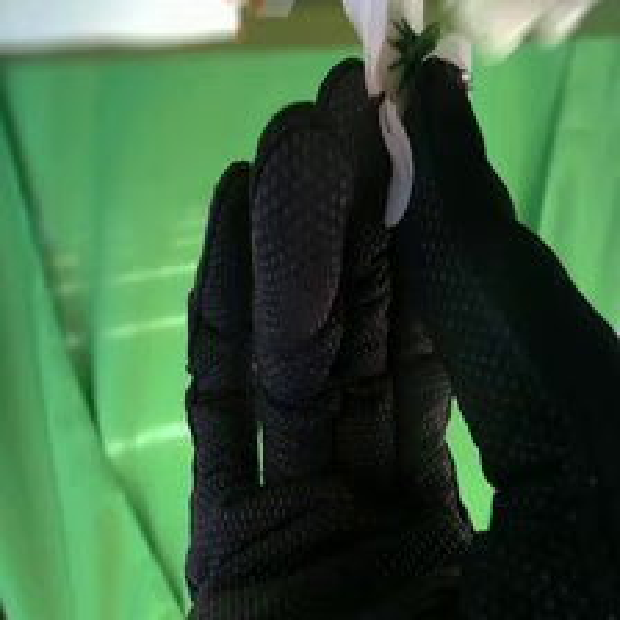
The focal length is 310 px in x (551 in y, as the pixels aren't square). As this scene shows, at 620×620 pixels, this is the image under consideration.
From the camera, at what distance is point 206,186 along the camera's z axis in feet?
1.326

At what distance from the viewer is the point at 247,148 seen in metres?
0.398

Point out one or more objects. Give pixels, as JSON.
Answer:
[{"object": "white flower", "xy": [397, 159]}]
